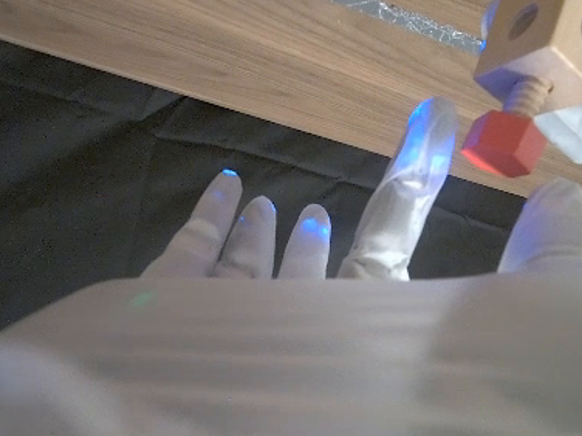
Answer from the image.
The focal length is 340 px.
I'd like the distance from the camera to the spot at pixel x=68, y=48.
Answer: Approximately 17.9 inches.
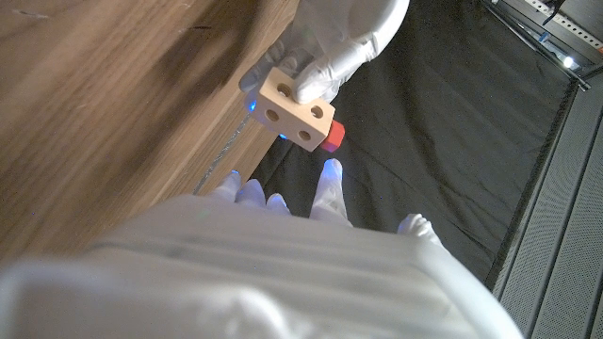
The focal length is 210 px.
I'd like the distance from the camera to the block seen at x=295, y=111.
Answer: Approximately 6.9 inches.
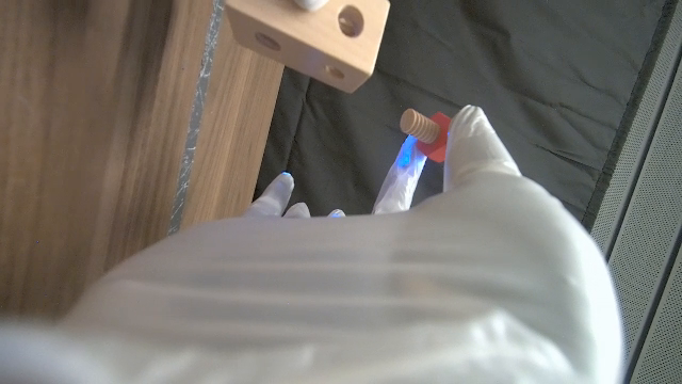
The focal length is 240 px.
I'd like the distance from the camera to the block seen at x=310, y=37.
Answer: Approximately 3.6 inches.
